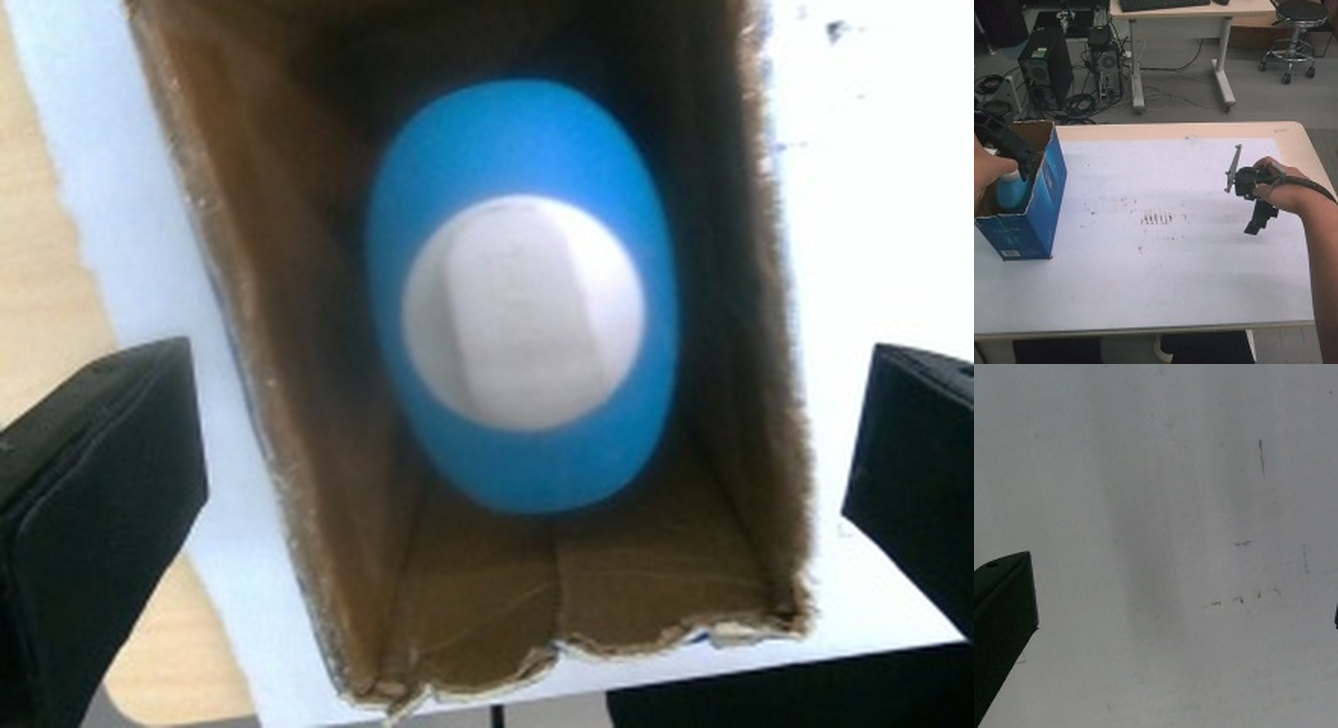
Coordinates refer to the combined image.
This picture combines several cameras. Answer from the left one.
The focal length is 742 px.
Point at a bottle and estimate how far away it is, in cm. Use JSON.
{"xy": [518, 294], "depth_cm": 9.4}
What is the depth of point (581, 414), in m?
0.102
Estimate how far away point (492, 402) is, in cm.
10.0
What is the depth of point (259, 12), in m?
0.177
